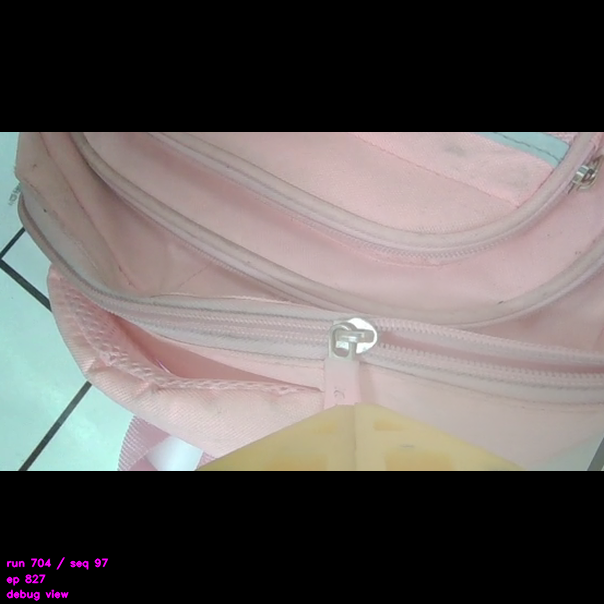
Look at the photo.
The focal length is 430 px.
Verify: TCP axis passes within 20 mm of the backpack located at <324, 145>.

no

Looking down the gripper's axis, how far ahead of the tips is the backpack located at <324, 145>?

93 mm or so.

